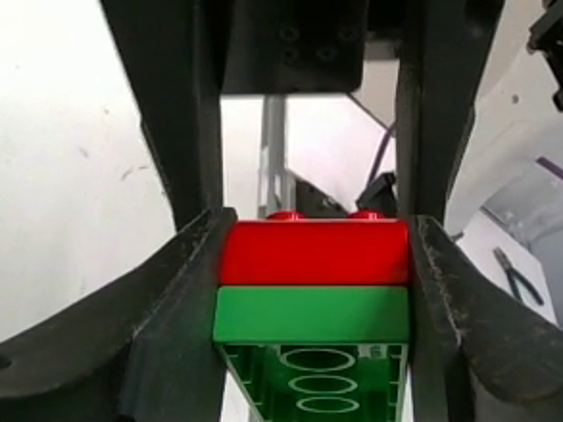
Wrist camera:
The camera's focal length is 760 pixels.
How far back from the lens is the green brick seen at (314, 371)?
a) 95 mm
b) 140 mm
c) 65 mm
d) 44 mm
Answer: b
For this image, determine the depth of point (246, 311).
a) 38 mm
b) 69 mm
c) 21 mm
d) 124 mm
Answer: d
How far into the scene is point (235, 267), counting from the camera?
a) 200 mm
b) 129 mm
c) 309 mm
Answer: b
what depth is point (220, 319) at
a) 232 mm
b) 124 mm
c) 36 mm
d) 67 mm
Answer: b
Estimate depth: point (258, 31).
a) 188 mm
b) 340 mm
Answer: a
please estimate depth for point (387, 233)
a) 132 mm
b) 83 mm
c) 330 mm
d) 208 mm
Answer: a
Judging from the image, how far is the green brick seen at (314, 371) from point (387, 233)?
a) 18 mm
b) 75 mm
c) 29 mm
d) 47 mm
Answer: c
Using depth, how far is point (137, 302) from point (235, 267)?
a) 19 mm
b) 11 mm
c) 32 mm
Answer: c
